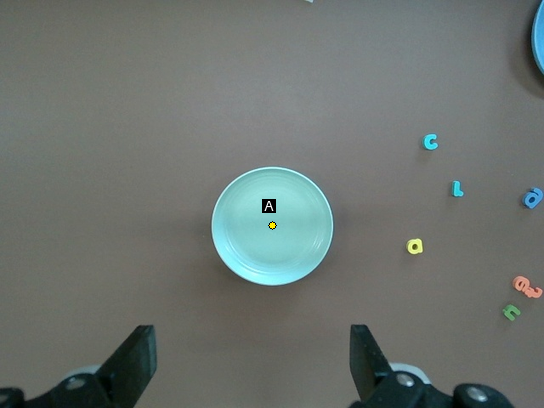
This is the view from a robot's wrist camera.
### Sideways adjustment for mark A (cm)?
0.6 centimeters to the right to line up with mark A.

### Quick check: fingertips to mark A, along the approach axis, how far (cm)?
About 39.3 centimeters.

